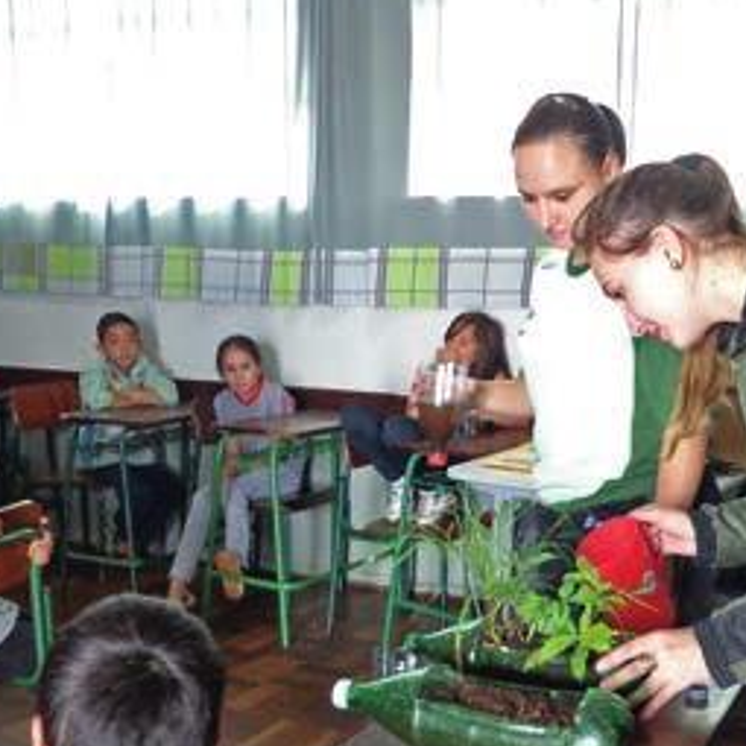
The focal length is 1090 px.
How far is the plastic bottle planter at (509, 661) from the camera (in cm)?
126.4
